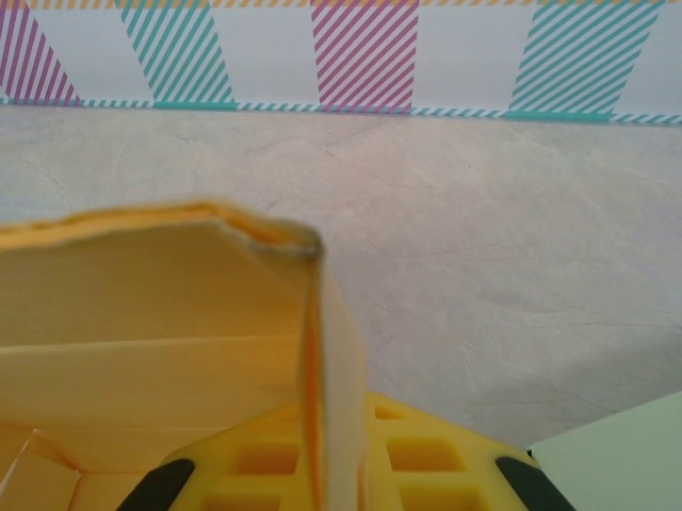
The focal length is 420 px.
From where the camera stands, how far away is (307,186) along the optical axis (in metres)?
0.316

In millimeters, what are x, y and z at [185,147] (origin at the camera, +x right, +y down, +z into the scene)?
(-129, -94, 359)

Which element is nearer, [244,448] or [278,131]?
[244,448]

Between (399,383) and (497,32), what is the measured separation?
0.945 feet

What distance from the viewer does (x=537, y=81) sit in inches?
13.99

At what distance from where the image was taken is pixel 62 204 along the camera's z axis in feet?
1.054

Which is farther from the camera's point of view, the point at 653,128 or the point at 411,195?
the point at 653,128

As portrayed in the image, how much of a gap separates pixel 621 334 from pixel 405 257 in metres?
0.125

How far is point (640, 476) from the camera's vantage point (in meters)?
0.144

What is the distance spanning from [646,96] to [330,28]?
0.895ft

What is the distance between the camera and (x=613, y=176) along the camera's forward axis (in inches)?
11.90

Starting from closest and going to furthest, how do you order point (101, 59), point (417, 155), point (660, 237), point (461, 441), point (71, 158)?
point (461, 441)
point (660, 237)
point (417, 155)
point (71, 158)
point (101, 59)

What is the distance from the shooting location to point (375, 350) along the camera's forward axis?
0.741 feet

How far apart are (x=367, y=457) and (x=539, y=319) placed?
0.201 m

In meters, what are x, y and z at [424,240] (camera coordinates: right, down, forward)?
(0.058, -0.011, 0.274)

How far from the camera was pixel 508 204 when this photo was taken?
290mm

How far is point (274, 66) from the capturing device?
382mm
